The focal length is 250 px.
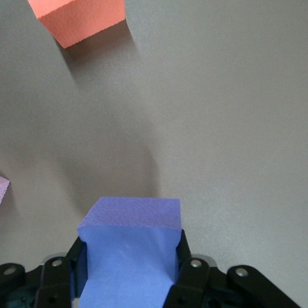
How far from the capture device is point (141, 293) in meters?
0.132

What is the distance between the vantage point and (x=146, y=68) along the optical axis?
21.8 centimetres

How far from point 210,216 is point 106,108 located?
0.139 m

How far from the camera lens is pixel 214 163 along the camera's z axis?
229 millimetres

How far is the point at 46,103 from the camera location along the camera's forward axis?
21.7 centimetres

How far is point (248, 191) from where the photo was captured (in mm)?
233

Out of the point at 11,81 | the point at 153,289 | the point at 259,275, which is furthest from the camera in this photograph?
the point at 11,81

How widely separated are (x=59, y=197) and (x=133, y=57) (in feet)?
0.466

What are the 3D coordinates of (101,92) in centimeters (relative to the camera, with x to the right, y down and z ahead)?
(-4.6, -5.4, 21.9)

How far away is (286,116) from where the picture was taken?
0.749ft

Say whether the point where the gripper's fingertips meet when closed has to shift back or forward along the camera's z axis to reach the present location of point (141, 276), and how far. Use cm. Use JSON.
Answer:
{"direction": "back", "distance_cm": 3.2}

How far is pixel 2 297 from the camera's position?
3.77 inches

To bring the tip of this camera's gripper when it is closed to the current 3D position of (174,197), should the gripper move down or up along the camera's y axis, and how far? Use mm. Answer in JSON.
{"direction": "up", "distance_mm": 24}

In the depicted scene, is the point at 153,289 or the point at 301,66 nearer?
the point at 153,289

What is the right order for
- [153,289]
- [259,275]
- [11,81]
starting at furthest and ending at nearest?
[11,81] → [153,289] → [259,275]

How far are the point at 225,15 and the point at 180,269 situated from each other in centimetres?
20.8

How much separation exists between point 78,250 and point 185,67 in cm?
17.0

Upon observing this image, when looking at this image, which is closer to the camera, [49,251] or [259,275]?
[259,275]

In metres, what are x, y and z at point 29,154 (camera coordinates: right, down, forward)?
(-0.113, 0.001, 0.221)

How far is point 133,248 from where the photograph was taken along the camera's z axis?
0.430 ft

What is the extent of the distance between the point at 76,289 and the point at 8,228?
0.145m

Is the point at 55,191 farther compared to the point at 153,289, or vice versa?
the point at 55,191

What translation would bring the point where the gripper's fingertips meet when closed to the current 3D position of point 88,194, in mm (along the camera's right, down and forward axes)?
(-46, -27, 63)

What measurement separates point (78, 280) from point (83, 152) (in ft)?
0.402

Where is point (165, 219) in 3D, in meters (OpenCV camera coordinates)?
(0.006, 0.037, 0.142)

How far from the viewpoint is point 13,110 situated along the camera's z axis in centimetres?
21.6

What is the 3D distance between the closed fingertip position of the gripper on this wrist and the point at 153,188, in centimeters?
7.5
